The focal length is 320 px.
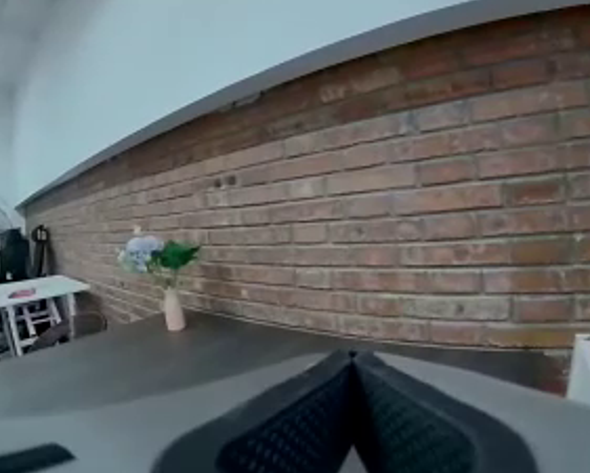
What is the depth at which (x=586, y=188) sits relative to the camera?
0.428 m

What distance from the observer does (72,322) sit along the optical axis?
1.598m

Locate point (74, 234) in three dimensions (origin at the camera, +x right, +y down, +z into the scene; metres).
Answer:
(-1.653, 0.021, 2.208)

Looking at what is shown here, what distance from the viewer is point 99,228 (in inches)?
71.76

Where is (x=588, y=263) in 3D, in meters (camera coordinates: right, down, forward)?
(0.544, 0.070, 0.445)

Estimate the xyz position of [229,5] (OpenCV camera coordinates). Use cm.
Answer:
(-20.0, -62.0, 73.5)

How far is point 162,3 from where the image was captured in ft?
3.120

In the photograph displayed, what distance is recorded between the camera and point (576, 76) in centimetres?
39.9

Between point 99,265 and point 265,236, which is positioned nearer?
point 265,236

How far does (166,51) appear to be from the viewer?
3.088 ft

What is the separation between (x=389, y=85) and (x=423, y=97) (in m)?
0.088

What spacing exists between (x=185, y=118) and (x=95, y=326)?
3.943ft

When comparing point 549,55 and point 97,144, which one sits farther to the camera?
point 97,144

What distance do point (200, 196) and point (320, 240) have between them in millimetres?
523

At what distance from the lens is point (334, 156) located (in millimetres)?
759

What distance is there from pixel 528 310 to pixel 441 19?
0.598 m

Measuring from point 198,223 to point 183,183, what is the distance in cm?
17.0

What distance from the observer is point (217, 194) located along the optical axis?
106.0 cm

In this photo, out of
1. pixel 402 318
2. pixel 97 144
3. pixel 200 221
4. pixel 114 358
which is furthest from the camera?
pixel 97 144

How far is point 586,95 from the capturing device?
0.395m

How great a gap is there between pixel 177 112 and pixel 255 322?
69.9cm

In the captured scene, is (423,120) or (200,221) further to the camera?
(200,221)

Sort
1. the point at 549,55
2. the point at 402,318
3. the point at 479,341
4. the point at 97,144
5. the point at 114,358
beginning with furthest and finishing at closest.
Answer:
the point at 97,144, the point at 114,358, the point at 402,318, the point at 479,341, the point at 549,55
